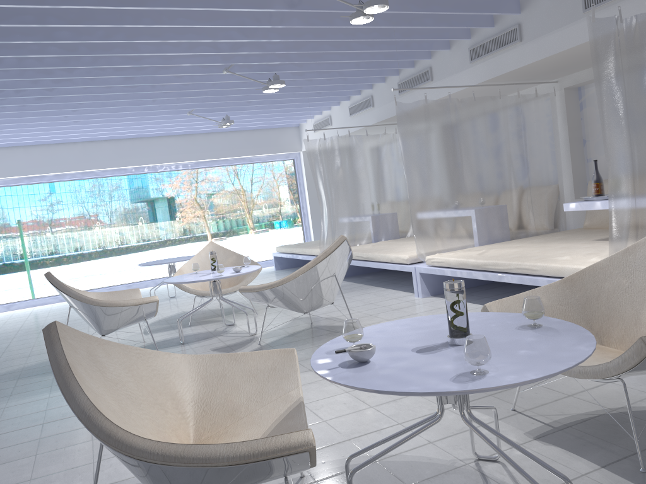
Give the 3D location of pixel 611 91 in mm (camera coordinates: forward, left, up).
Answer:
(3234, -1668, 873)

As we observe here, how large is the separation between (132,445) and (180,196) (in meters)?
10.2

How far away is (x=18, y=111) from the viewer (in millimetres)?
6228

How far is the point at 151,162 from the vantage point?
9.17 meters

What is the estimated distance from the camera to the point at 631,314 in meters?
2.32

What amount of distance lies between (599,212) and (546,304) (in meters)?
3.50

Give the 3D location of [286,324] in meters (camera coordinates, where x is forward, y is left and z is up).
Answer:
(4.87, 0.32, -0.72)

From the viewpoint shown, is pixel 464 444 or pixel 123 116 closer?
pixel 464 444

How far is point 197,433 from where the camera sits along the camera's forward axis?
1907 mm

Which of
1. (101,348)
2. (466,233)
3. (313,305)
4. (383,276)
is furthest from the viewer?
(383,276)

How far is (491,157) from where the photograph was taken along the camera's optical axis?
5652mm

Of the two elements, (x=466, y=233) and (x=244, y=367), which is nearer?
(x=244, y=367)

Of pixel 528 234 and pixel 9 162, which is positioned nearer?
pixel 528 234

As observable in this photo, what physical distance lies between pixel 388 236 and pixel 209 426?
19.6ft

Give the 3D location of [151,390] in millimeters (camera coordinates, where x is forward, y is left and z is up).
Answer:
(1868, 574, -496)

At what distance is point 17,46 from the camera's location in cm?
437

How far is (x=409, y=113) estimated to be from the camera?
525cm

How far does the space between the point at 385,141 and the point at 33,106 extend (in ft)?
14.3

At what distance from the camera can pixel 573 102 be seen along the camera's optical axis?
5955 millimetres

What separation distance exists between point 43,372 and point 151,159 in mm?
5464

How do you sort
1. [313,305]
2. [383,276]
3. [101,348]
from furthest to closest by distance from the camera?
[383,276] > [313,305] > [101,348]

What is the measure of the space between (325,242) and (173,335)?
2.82 m

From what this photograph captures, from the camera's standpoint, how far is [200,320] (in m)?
5.62
